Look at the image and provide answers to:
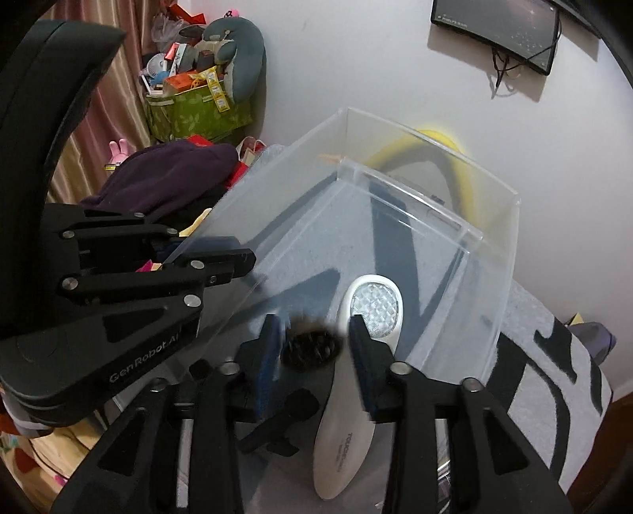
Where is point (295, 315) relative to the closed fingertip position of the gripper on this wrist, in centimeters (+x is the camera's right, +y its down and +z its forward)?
(-1.2, 0.1, 4.1)

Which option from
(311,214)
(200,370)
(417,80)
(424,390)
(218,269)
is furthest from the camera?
(417,80)

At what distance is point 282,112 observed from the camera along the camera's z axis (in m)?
1.106

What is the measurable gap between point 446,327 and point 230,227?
16.9 cm

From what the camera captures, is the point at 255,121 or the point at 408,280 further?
the point at 255,121

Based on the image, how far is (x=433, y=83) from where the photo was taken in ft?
1.974

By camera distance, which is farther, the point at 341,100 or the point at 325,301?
the point at 341,100

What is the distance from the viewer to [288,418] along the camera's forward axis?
0.407ft

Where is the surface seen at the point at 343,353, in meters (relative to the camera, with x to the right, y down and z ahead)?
(0.018, 0.049, 0.126)

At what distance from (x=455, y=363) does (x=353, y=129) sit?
0.202 m

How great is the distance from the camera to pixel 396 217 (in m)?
0.209

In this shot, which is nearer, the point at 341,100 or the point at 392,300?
the point at 392,300

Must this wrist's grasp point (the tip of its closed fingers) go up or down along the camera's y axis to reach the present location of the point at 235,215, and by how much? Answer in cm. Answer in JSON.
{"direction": "up", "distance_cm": 6.5}

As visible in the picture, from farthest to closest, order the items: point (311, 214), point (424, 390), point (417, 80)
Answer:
point (417, 80) > point (311, 214) > point (424, 390)

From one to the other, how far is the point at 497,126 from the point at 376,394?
0.935 m

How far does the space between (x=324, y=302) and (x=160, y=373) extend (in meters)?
0.134

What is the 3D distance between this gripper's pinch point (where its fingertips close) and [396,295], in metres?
0.052

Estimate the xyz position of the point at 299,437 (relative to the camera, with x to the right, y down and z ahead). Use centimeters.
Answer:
(-0.7, 11.2, 12.8)

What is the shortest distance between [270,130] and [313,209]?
1.275 m

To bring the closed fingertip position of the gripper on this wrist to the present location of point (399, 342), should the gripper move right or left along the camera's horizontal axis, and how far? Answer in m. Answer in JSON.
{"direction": "right", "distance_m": 0.061}

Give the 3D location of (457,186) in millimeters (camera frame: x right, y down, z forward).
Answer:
(114, -59, 159)

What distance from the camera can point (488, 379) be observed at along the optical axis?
0.451 feet

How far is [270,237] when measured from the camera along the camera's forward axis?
19.6 cm

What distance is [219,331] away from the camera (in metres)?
0.164

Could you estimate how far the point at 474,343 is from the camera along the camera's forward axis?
0.153 meters

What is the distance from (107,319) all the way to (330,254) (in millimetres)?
159

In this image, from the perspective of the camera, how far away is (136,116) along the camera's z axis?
975 millimetres
